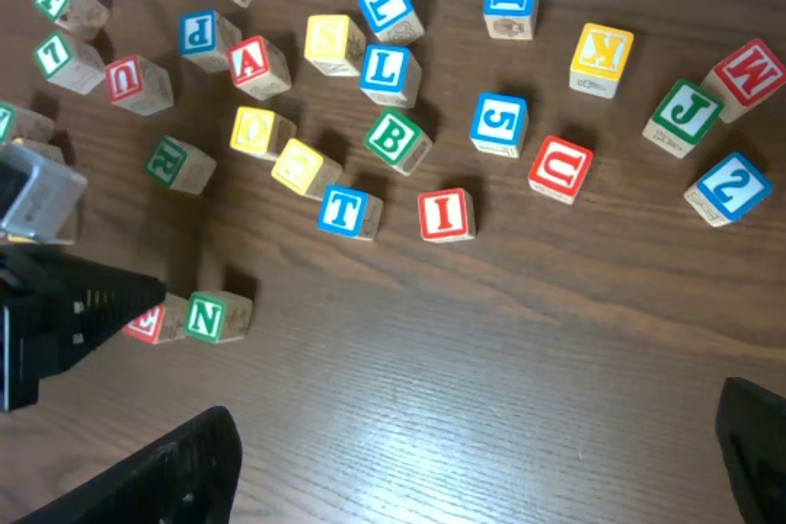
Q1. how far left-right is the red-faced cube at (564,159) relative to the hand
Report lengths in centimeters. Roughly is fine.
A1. Right 6cm.

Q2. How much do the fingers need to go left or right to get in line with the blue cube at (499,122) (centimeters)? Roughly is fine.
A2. Right 2cm.

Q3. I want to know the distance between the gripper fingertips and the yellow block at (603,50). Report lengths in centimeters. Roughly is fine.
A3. 26cm.

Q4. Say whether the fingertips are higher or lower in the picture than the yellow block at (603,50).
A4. Lower.

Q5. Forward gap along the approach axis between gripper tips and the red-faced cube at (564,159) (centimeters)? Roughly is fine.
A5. 21cm.

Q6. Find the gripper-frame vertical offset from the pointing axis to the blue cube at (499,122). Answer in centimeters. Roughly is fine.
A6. Up 3cm.

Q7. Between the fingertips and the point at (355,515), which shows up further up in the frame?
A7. The fingertips.

